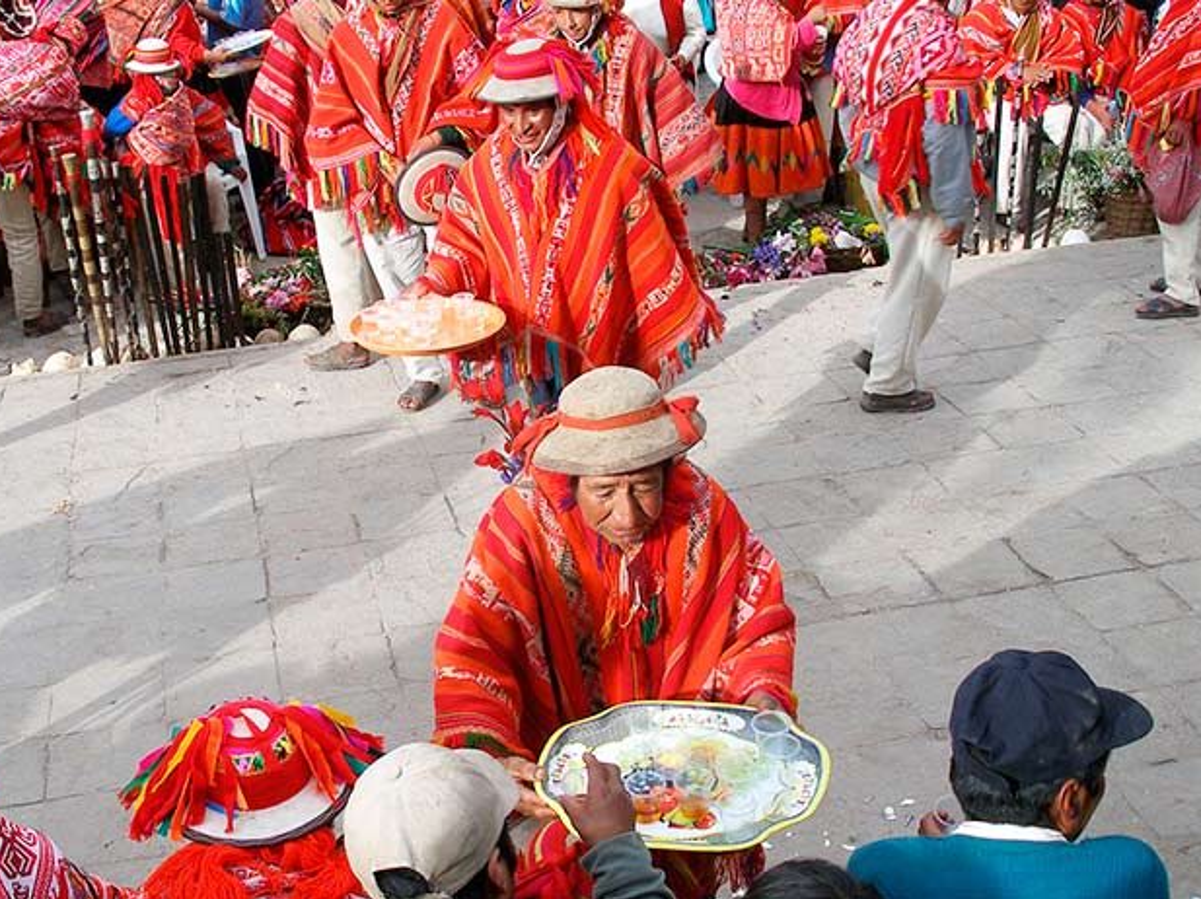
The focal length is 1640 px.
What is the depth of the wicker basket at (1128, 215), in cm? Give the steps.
Opposite edges: (1101, 226), (1157, 226)
True span: about 30.6 cm
Span in the image = 1157 - 1101 = 56 px
Depth = focal length * true span / span in the image = 1640 * 30.6 / 56 = 896.1 cm
